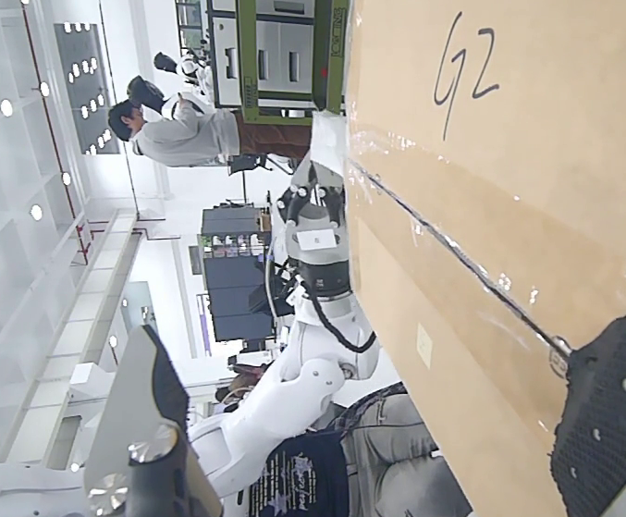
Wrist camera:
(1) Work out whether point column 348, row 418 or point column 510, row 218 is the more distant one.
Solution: Point column 348, row 418.
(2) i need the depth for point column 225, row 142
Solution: Around 8.9 feet.
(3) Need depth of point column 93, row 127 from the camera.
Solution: Around 21.1 feet.
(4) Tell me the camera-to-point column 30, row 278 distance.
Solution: Around 19.3 feet.
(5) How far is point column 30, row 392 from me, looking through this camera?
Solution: Around 17.6 feet.
